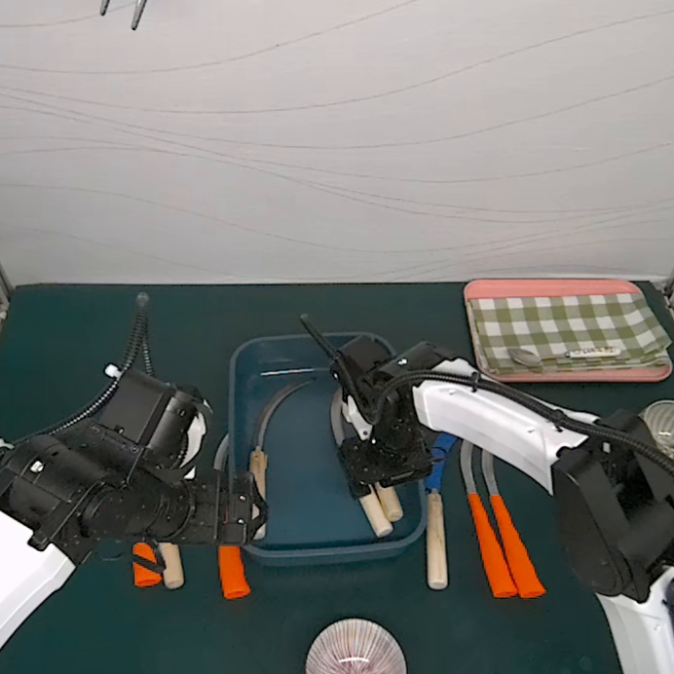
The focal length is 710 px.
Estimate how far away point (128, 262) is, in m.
1.22
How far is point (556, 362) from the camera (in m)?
1.13
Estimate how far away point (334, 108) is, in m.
1.02
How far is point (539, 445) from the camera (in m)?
0.59
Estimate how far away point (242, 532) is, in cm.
63.4
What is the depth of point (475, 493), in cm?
98.5
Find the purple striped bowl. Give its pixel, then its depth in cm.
(356, 669), 82.5 cm
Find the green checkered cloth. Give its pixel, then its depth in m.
(539, 334), 1.168 m
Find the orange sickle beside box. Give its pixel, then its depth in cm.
(234, 578), 89.4 cm
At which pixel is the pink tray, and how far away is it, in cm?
(476, 289), 124.0 cm
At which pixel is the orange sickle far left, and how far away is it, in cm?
(144, 574), 89.1 cm
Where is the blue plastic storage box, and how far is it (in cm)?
(283, 406), 107.9 cm
